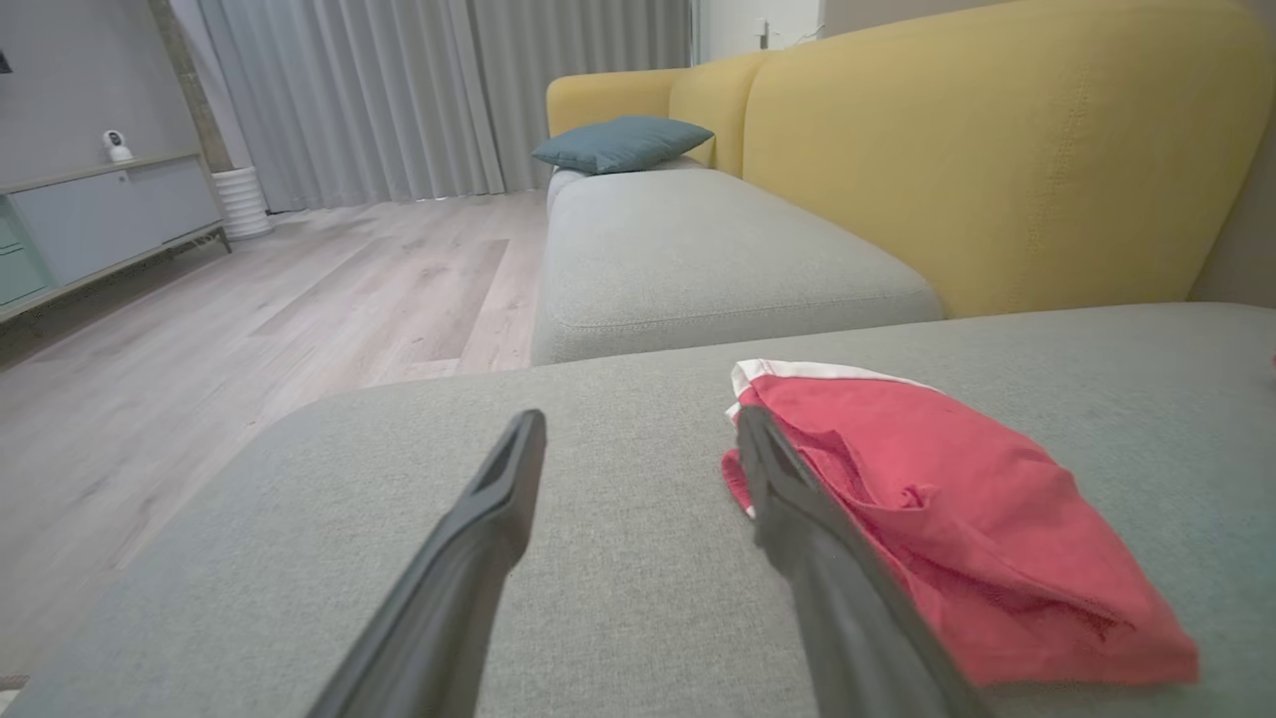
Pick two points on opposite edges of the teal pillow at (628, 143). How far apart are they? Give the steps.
Physical span ≈ 65.0 cm
Opposite edges: (532, 154), (712, 134)
Apparent span = √((712 − 532)² + (154 − 134)²) = 181 px
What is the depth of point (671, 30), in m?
3.158
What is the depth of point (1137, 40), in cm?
46.6
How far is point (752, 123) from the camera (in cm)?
141.5
